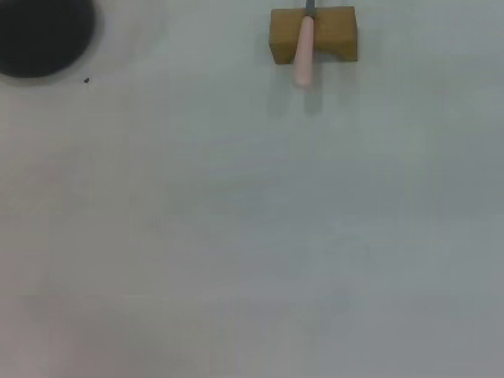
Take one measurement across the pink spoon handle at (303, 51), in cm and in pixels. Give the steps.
Real size ~ 5.2 cm
Edges: (302, 87), (305, 15)
Apparent size = sqrt((305 - 302)**2 + (87 - 15)**2) = 72 px
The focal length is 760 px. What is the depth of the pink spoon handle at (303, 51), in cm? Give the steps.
Depth = focal length * real size / apparent size = 760 * 5.2 / 72 = 54.9 cm
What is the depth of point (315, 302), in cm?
46.6
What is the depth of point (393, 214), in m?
0.488
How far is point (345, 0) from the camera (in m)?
0.566
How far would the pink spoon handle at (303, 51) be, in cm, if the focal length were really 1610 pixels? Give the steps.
Depth = focal length * real size / apparent size = 1610 * 5.2 / 72 = 116.3 cm
